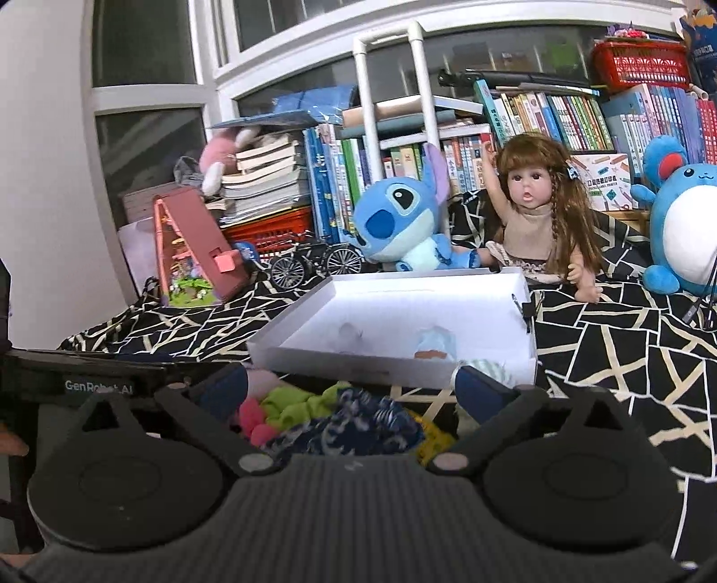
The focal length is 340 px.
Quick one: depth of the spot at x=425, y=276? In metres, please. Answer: The camera is 0.485 metres from the spot at x=425, y=276.
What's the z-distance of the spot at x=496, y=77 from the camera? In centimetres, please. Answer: It's 48.4 centimetres away.
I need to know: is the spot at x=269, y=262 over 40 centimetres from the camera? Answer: Yes.
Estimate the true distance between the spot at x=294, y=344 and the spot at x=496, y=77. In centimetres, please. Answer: Straight line: 57.2 centimetres.
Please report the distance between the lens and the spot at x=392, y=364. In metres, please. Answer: It's about 0.293 metres away.
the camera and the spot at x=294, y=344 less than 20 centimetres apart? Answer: No.
